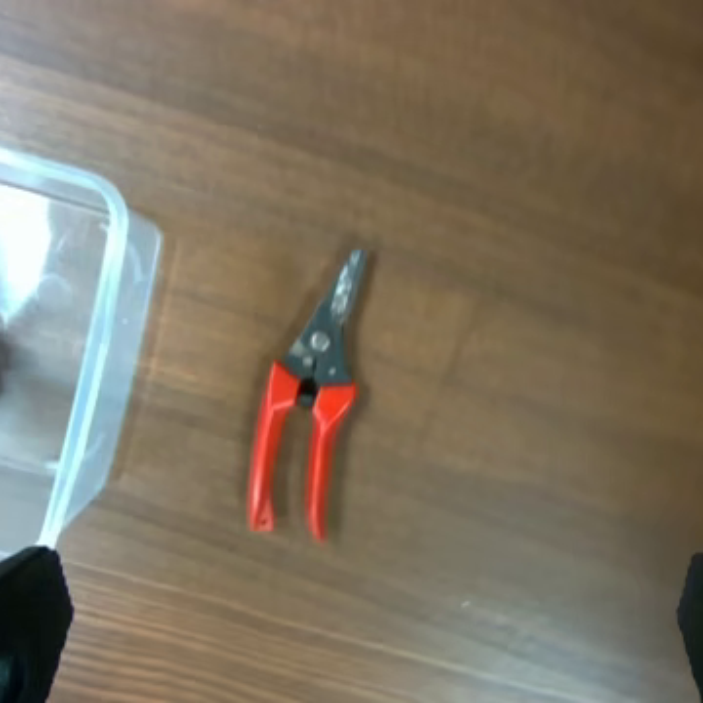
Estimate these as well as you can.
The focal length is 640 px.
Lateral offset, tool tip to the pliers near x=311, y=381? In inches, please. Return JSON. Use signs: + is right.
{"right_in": -1.5}

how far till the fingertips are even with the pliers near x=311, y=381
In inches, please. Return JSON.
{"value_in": 9.9}

